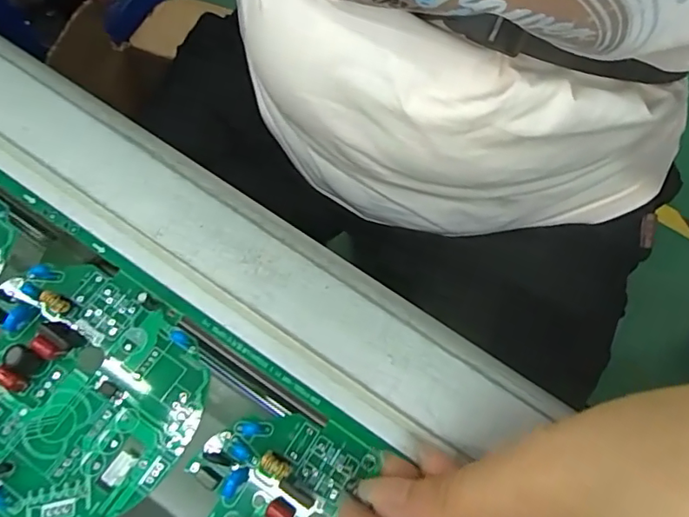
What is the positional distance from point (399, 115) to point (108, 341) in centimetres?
16.9

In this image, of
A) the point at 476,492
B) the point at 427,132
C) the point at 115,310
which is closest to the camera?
the point at 476,492

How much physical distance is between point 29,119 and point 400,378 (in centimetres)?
19.4

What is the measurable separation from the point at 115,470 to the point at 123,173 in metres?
0.115

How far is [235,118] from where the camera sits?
0.408 m

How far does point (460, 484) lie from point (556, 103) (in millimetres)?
184

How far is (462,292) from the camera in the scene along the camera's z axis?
1.433 ft

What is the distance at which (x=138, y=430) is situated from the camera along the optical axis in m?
0.208

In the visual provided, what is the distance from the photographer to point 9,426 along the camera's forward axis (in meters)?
0.209

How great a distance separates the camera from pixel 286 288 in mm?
213

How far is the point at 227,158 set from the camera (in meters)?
0.396

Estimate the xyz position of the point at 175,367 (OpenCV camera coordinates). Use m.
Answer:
(-0.065, 0.041, 0.216)

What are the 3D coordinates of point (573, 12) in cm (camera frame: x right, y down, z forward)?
(7.8, -8.3, 16.7)

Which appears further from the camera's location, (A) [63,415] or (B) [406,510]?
(A) [63,415]

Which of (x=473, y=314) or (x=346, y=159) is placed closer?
(x=346, y=159)

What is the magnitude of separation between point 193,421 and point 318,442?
4.8 cm

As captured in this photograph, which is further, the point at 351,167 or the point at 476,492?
the point at 351,167

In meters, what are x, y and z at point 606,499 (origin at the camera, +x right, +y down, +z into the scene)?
(0.060, 0.055, 0.122)

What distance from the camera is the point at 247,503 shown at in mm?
201

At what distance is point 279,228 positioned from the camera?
0.727 feet

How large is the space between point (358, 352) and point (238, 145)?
0.243 metres

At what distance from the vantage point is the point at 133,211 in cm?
22.3

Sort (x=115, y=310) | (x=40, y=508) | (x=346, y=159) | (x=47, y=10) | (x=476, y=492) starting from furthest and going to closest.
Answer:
(x=47, y=10) → (x=346, y=159) → (x=115, y=310) → (x=40, y=508) → (x=476, y=492)
